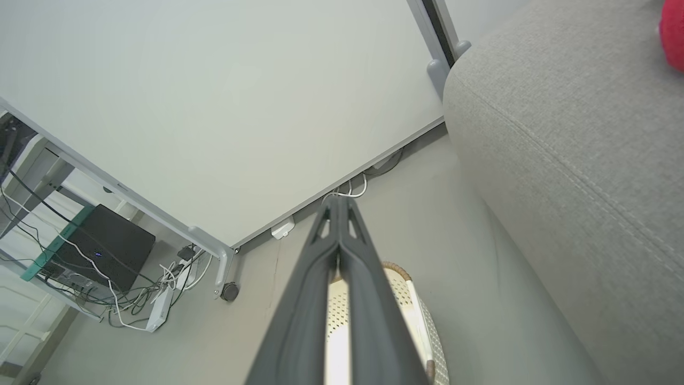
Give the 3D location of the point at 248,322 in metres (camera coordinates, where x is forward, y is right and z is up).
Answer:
(0.815, -0.286, -0.417)

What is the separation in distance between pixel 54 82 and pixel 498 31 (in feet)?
3.24

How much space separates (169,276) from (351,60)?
1.39m

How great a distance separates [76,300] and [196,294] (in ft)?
3.48

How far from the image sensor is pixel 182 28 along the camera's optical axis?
577mm

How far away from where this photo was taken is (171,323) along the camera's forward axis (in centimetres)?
109.3

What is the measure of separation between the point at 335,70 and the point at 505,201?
20.69 inches

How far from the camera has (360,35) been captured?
621mm

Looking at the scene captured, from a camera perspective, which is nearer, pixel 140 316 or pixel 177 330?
pixel 177 330

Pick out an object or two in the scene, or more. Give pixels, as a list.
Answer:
- basket (411, 310)
- black box (101, 246)

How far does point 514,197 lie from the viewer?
0.912 ft

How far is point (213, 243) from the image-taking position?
3.283 ft

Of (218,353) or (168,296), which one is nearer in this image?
(218,353)

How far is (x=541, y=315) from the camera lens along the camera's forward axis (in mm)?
412

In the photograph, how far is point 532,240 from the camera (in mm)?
275

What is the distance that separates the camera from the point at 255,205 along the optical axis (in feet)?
3.01

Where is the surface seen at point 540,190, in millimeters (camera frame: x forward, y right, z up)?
(228, 181, 1)

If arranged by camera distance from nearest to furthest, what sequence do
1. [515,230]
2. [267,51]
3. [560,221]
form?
[560,221], [515,230], [267,51]
